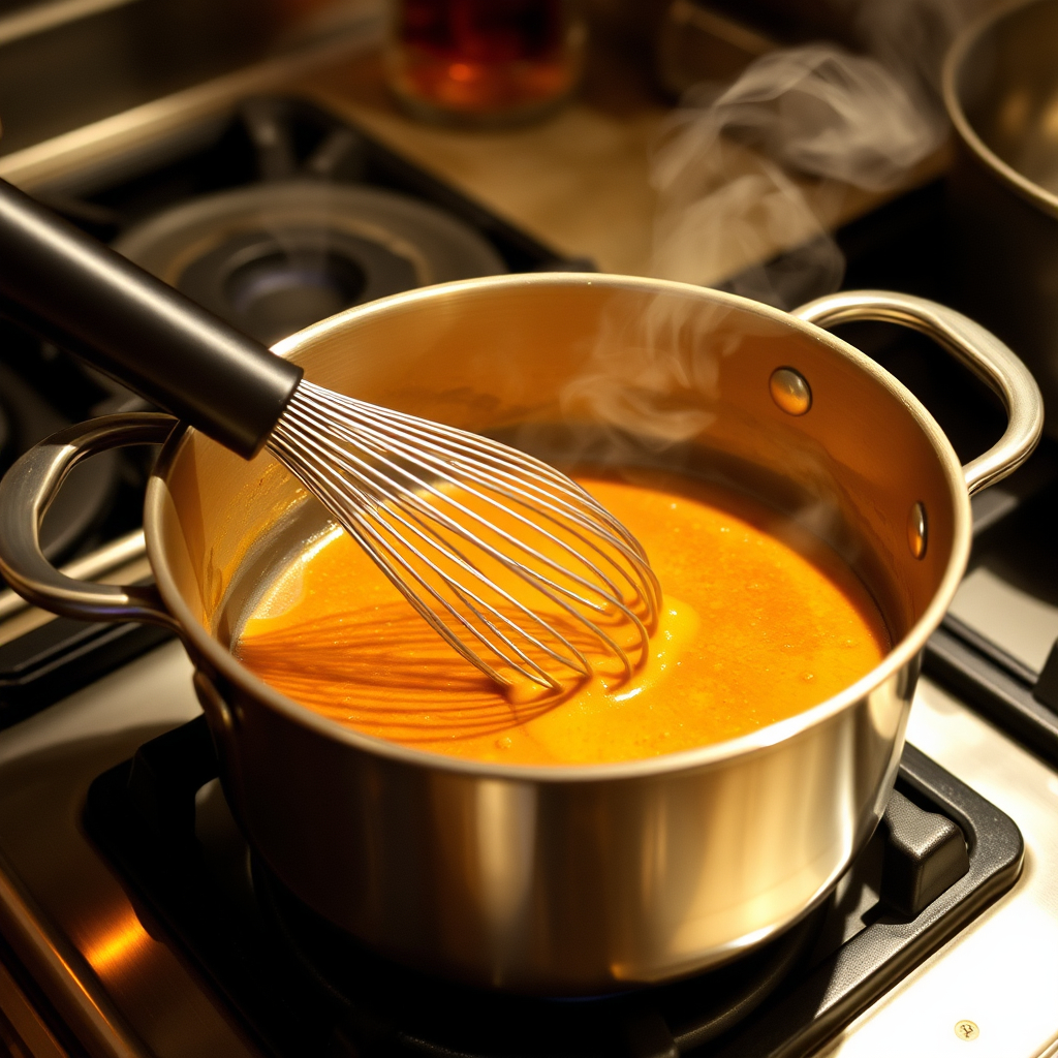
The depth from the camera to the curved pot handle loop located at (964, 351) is 516 millimeters.
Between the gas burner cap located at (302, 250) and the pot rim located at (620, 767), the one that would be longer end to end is the pot rim.
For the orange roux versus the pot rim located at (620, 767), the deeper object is the orange roux.
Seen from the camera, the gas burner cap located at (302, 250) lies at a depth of 713 millimeters.
